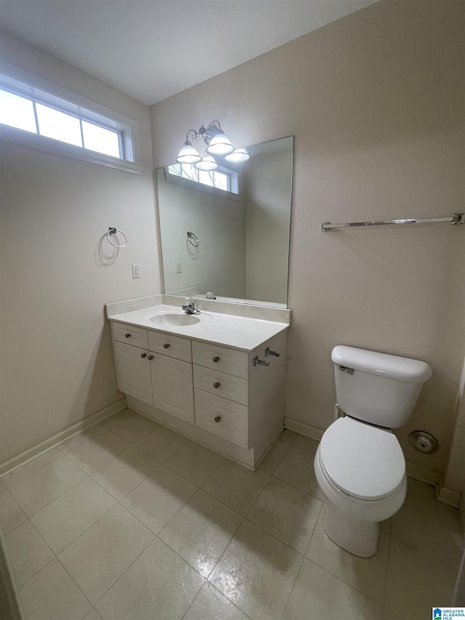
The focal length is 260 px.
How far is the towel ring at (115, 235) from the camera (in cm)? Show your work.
Edges: (106, 234), (127, 243)
Physical size ≈ 17.3 cm
Apparent size = sqrt((127 - 106)^2 + (243 - 234)^2) = 23 px
Distance from the camera = focal length * physical size / apparent size = 260 * 17.3 / 23 = 195.6 cm
